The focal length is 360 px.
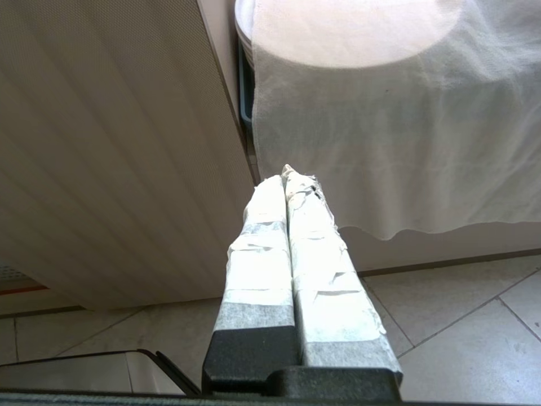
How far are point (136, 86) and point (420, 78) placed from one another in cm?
25.7

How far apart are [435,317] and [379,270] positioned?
0.126 metres

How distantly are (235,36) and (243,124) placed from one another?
9.9 cm

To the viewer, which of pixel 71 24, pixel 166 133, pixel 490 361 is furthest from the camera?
pixel 490 361

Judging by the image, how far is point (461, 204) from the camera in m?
0.488

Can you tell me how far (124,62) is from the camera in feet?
0.874

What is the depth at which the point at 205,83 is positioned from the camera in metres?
0.291

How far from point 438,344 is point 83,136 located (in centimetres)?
63.9

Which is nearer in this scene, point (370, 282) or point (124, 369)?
point (124, 369)

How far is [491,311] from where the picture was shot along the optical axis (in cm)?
65.6

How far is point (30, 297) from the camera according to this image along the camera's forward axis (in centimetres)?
70.8

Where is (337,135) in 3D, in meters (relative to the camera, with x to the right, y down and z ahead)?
(0.068, -0.070, 0.380)

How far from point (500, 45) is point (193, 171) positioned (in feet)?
1.082

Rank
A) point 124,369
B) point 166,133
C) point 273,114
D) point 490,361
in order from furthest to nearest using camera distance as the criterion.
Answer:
point 490,361 → point 124,369 → point 273,114 → point 166,133

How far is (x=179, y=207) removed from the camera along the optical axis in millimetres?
436

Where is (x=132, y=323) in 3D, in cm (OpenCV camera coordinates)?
(-29.3, 25.5, 74.5)

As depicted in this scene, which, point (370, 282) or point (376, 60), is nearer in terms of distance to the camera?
point (376, 60)

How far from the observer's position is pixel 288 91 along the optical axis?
1.151ft

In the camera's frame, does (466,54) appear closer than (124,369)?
Yes

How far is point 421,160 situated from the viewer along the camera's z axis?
41.2 centimetres

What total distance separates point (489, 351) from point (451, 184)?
1.170 feet

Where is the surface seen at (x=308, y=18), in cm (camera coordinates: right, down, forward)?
(4.0, -19.7, 38.7)

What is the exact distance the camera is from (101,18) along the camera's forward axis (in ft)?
0.779
